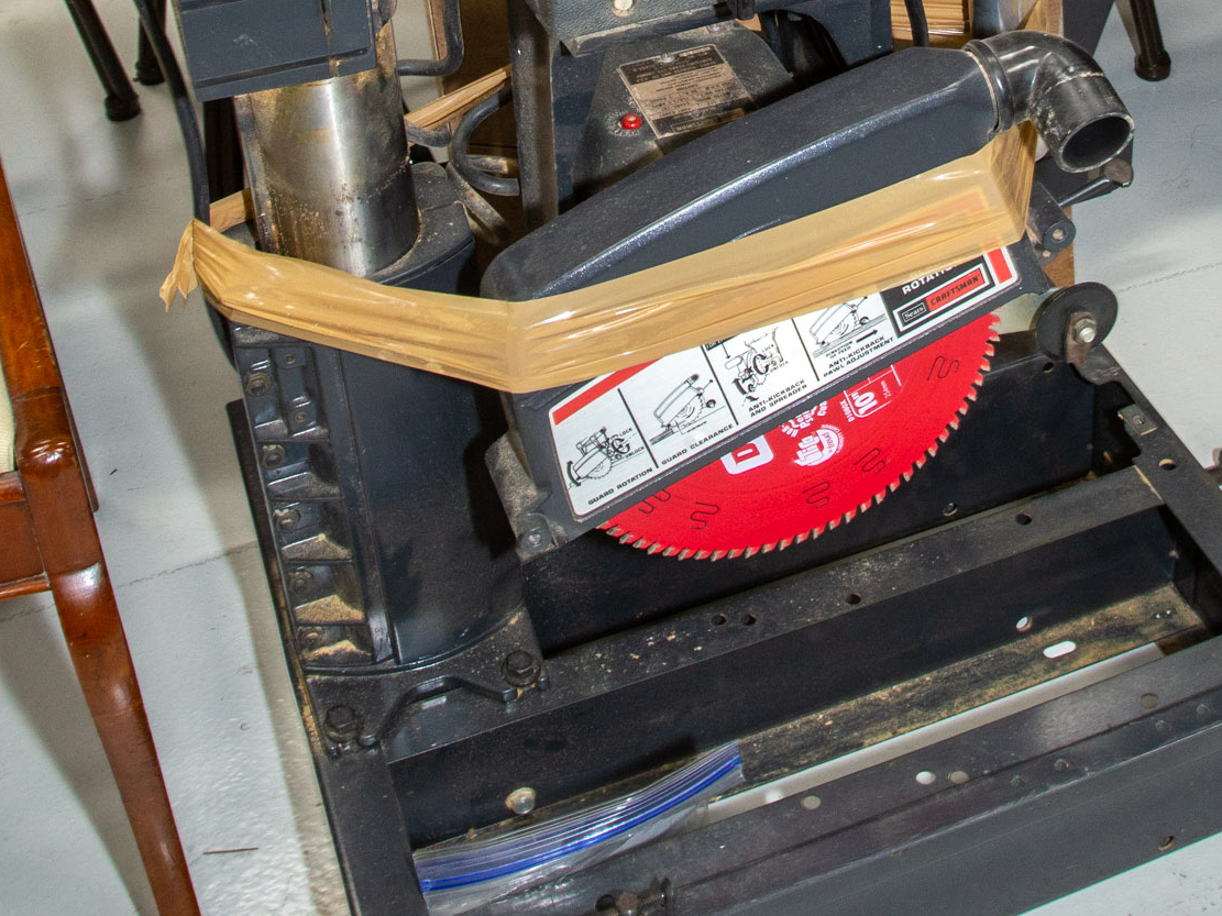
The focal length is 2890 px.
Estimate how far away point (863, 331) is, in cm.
162.0
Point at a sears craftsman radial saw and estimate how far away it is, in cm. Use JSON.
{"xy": [705, 88], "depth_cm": 166.4}
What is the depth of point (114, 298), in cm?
225.0
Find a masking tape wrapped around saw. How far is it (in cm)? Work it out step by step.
Position in the image: (636, 297)
Edge pixels: (167, 297), (1020, 228)
Span in pixels = √((1020 − 167)² + (297 − 228)²) = 856 px
True span ≈ 46.6 cm
Distance = focal length × true span ÷ span in pixels = 2890 × 46.6 ÷ 856 = 157.3 cm
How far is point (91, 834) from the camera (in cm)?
179.8
